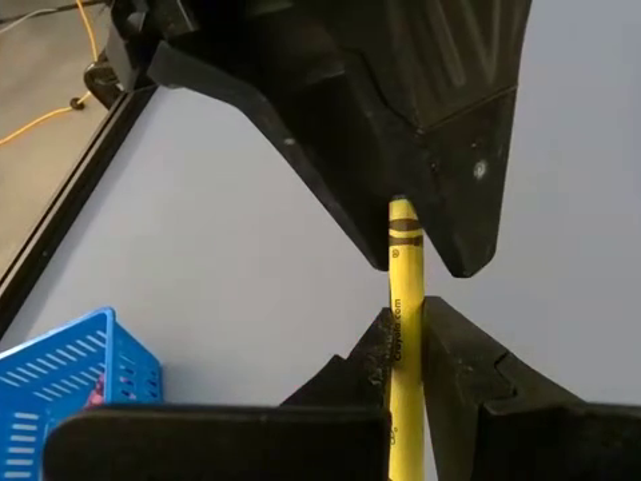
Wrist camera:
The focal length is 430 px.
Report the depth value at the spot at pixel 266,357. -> 26.1 centimetres
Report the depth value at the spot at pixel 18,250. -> 38.0 centimetres
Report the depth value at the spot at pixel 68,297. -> 35.4 centimetres
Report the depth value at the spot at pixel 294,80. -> 10.8 centimetres
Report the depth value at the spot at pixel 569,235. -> 22.8 centimetres
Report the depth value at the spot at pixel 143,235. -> 35.9 centimetres
